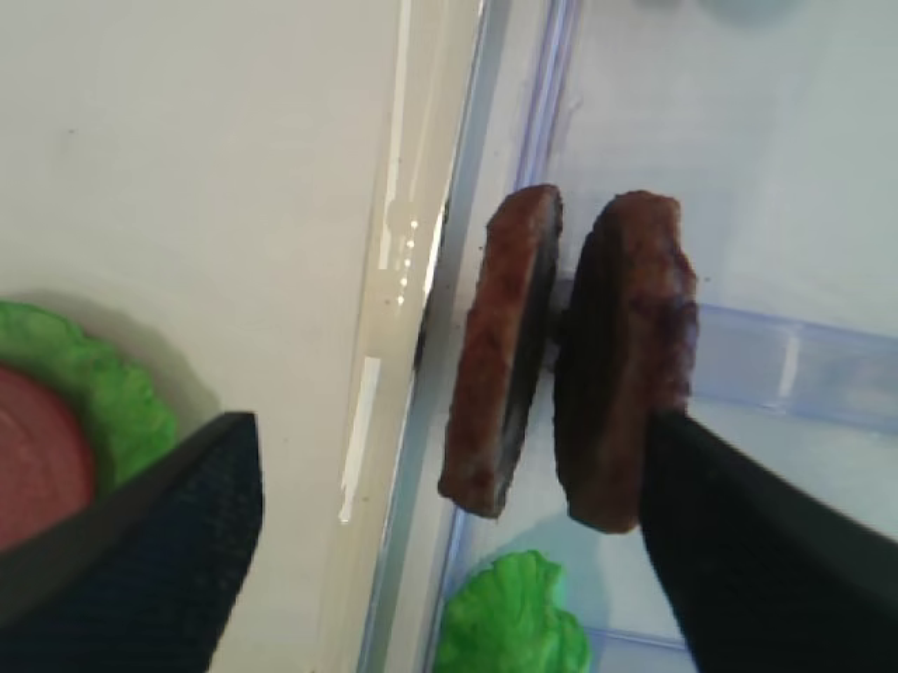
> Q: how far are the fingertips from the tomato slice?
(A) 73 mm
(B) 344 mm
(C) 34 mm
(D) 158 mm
D
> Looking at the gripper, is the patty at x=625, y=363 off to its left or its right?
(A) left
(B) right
B
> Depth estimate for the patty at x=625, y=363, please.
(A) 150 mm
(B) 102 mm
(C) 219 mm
A
